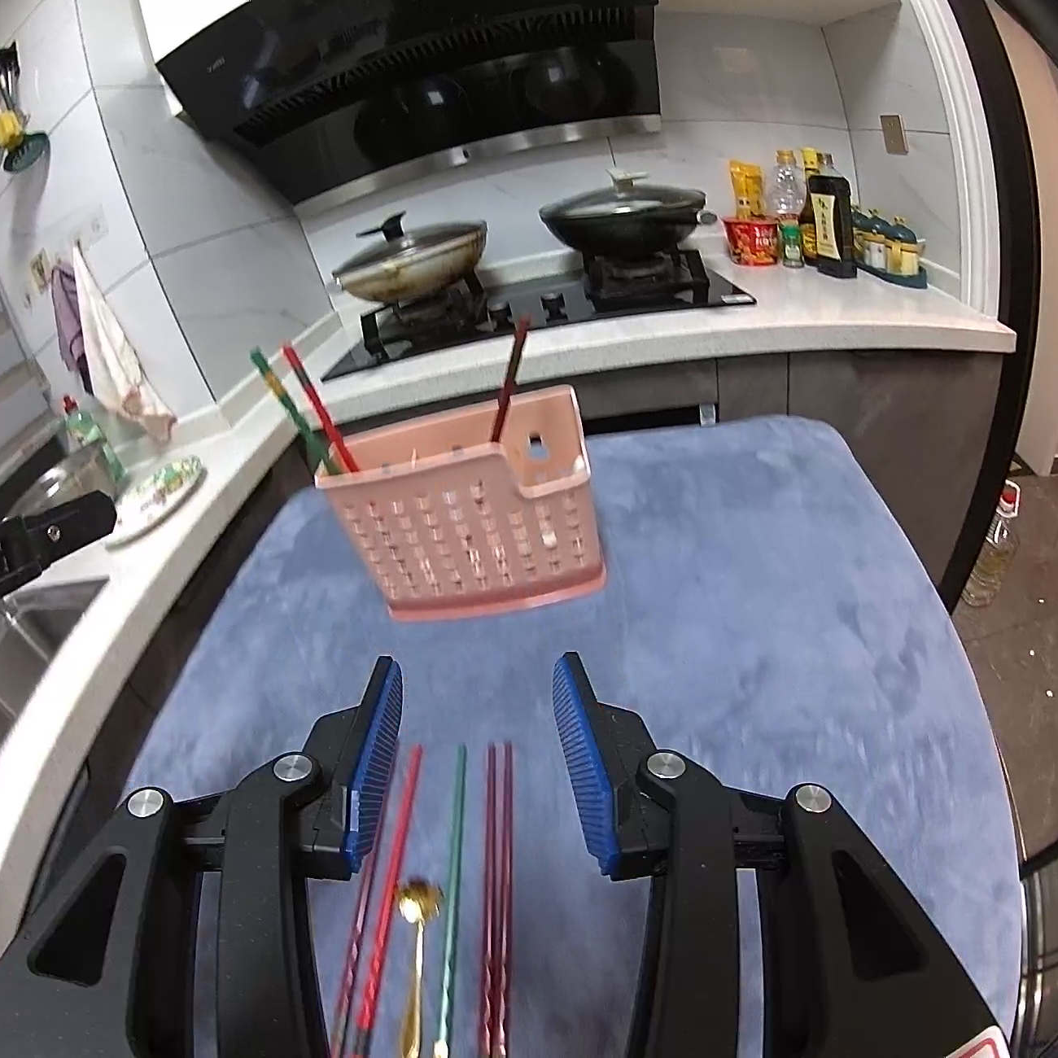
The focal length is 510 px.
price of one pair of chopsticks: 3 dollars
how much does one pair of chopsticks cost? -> one pair of chopsticks costs 3 dollars.
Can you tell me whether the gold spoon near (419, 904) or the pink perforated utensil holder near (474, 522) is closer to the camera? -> The gold spoon
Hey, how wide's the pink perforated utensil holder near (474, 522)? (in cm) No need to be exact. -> Around 18 centimetres
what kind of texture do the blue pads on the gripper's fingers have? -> the blue pads are covered in thin parallel ridges.
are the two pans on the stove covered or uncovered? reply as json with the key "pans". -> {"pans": "covered"}
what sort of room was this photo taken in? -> it was taken in a kitchen.
